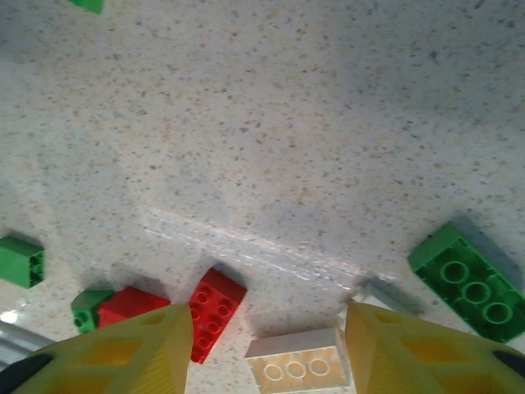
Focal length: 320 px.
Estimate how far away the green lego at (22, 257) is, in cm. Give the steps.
Physical size ~ 3.8 cm
Opposite edges: (22, 240), (22, 286)
Size in pixels = 286 - 240 = 46 px
Distance = focal length * physical size / size in pixels = 320 * 3.8 / 46 = 26.4 cm
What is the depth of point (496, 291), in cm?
17.2
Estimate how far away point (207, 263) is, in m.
0.232
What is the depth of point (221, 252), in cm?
22.6
